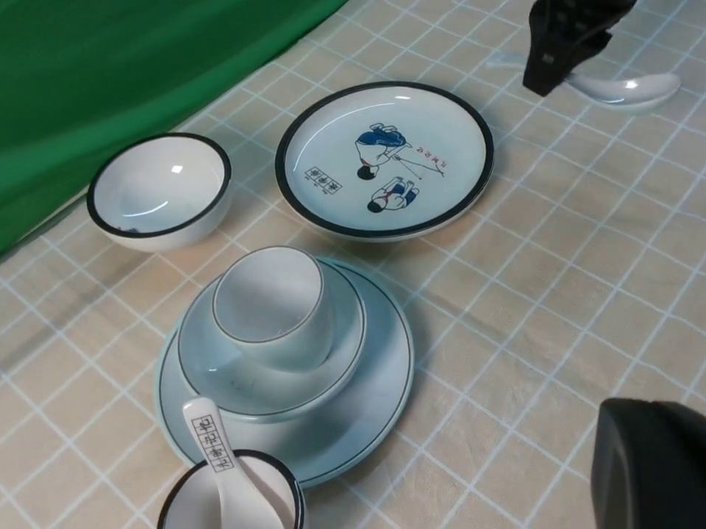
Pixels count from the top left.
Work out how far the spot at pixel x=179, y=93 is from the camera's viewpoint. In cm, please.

It's about 66.2 cm away.

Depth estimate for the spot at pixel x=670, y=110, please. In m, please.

Around 0.600 m.

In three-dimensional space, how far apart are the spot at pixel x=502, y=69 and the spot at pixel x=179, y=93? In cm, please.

31.9 cm

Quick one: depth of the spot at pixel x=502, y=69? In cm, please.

66.2 cm, roughly.

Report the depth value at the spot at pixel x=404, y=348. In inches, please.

Estimated at 18.3 in.

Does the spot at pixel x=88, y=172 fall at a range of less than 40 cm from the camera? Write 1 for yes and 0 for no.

0

